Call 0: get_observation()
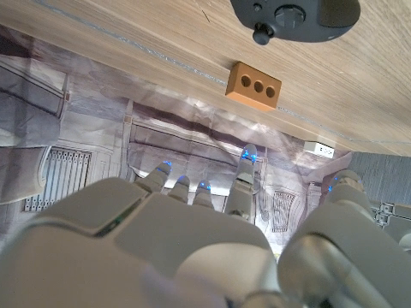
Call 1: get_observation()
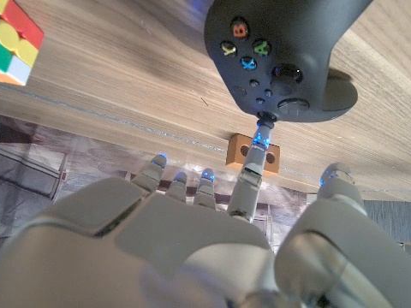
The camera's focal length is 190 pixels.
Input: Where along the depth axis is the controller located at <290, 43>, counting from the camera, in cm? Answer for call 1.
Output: 9.5 centimetres
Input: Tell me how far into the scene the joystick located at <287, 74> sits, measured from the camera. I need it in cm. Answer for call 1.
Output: 11.1 centimetres
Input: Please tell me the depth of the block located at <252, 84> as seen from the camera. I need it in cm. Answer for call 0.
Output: 35.3 centimetres
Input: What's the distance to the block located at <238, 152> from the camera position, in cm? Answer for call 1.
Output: 34.1 centimetres
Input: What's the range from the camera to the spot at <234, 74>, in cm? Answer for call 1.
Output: 13.1 centimetres
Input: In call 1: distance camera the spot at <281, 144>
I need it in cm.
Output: 36.0 centimetres
